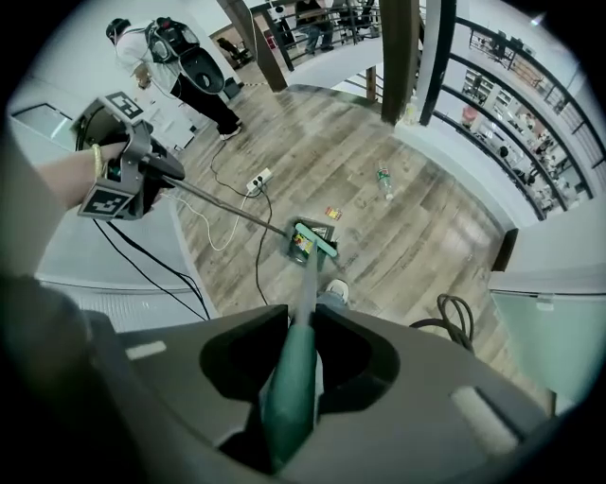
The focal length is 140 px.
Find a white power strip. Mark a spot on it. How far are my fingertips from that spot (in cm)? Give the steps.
Where the fingertips would meet: at (295, 304), depth: about 10.7 cm
White power strip: at (263, 177), depth: about 97.8 cm
Ahead = object depth - fingertip depth = 97.8 - 10.7 = 87.1 cm
Right of the fingertips: about -28.5 cm
Down from the fingertips: about -49.0 cm
Distance = sqrt(ahead^2 + right^2 + down^2) = sqrt(87.1^2 + (-28.5)^2 + (-49.0)^2) = 103.9 cm
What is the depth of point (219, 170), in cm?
124.2
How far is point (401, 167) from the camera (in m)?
0.731
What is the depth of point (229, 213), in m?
1.057
